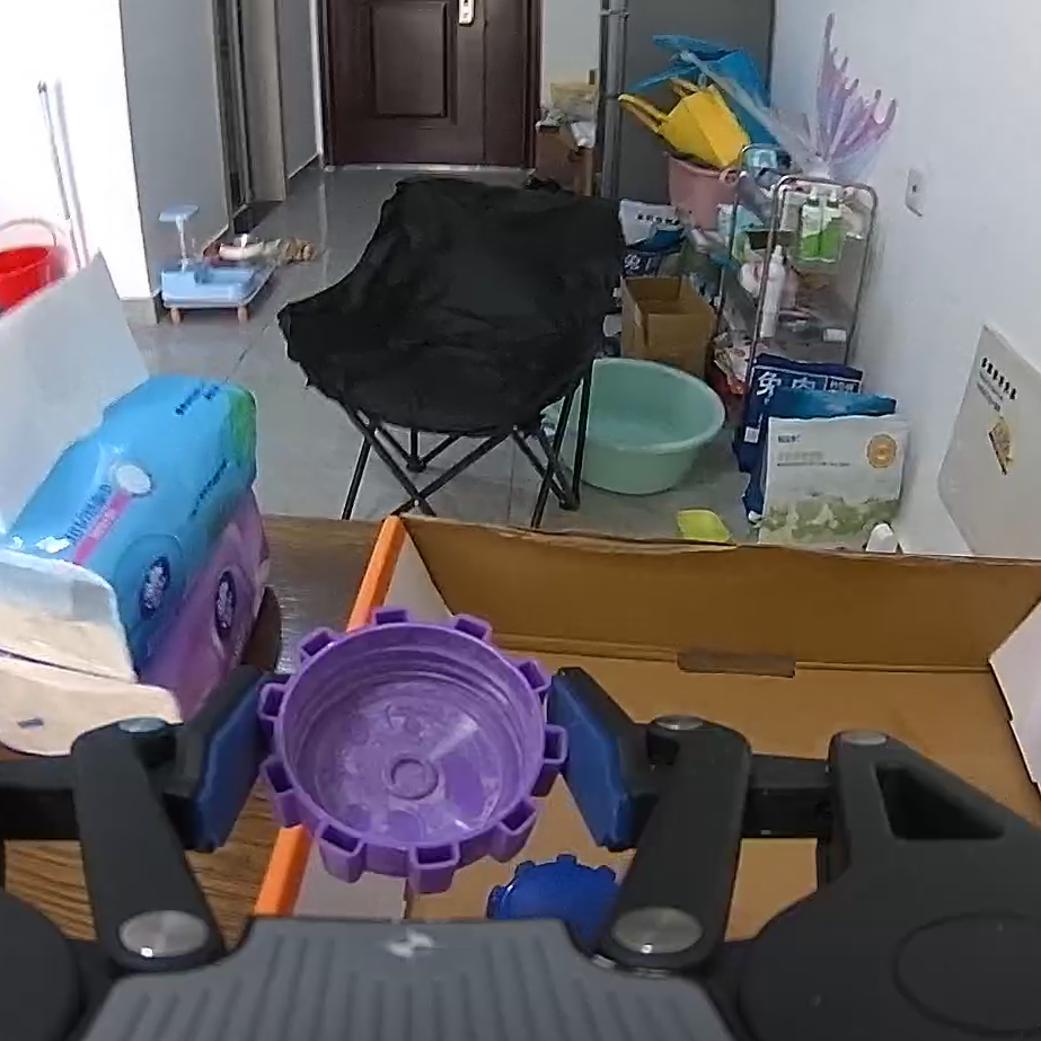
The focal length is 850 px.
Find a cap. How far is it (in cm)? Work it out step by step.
Position in the image: (408, 744)
Opposite edges: (273, 726), (555, 776)
Apparent span = √((555 - 273)² + (776 - 726)²) = 286 px
True span ≈ 4.7 cm
Distance from the camera = focal length × true span / apparent span = 850 × 4.7 / 286 = 14.0 cm
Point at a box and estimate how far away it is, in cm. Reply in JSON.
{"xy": [735, 620], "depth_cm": 36.7}
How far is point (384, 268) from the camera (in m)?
1.594
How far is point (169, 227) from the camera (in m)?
2.726
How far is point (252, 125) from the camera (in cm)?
359.2
